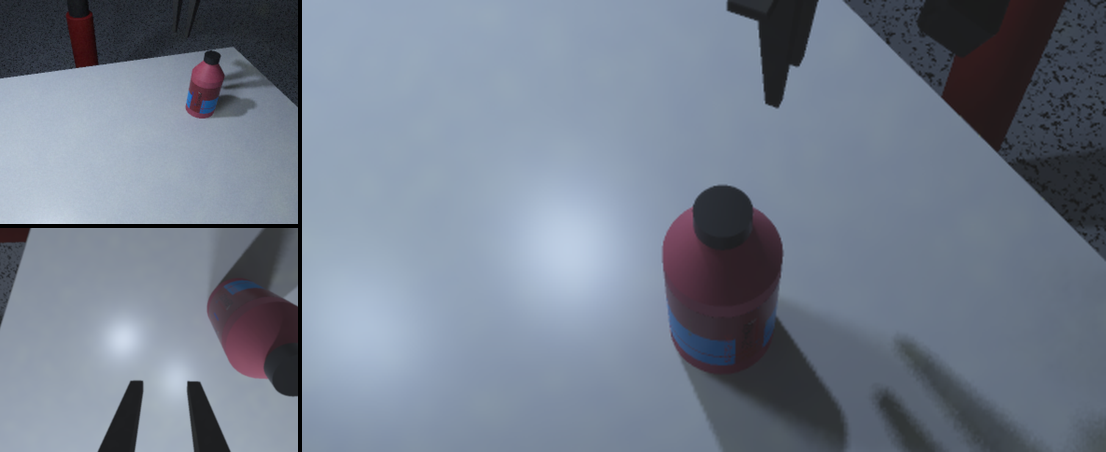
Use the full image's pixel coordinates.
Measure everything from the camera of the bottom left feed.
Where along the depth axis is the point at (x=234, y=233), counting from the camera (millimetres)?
Around 210 mm.
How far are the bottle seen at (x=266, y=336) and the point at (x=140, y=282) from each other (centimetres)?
That's roughly 15.0 cm.
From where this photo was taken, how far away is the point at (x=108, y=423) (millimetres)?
The depth is 340 mm.
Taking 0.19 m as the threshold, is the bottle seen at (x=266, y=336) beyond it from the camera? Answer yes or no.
No
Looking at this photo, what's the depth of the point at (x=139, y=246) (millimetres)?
It's about 225 mm away.
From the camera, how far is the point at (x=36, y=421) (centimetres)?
Maybe 35.0 cm.
